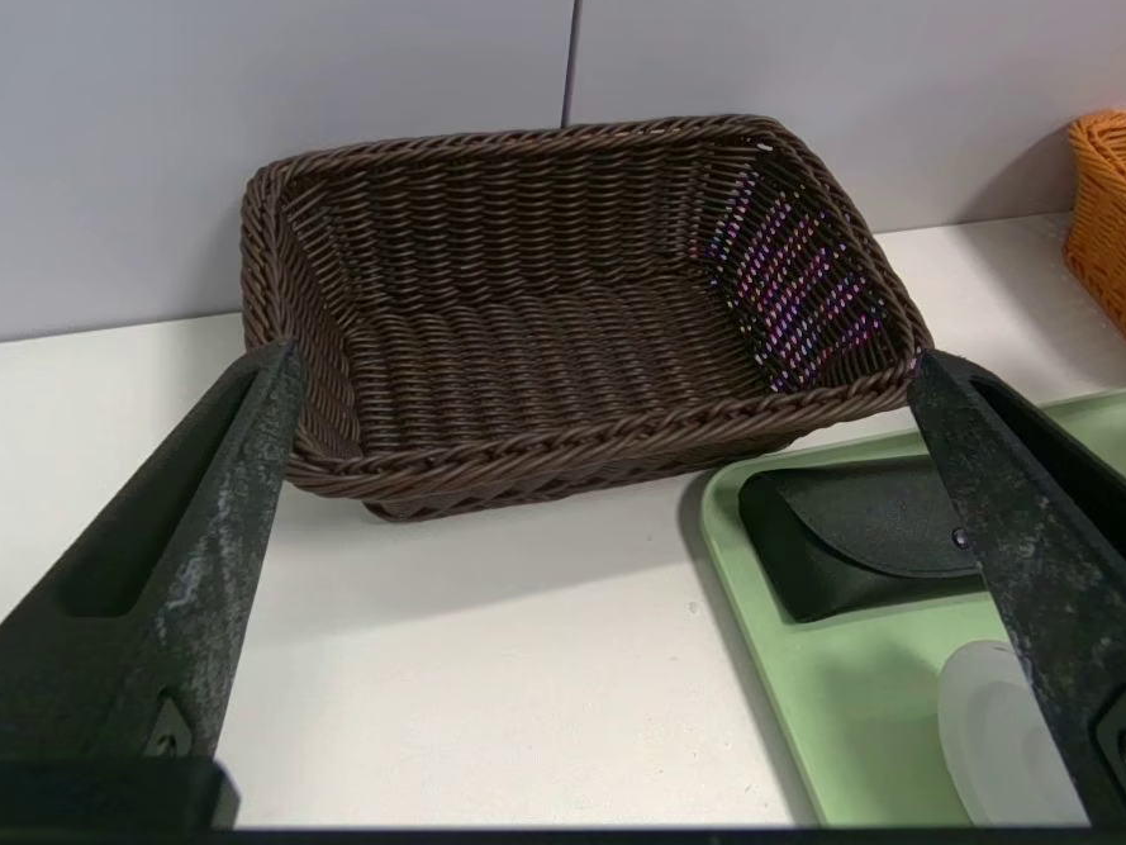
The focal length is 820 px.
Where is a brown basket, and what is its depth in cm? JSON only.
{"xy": [589, 304], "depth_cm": 49.0}
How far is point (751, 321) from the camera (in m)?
0.477
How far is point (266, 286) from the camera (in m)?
0.358
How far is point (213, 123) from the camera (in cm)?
39.0
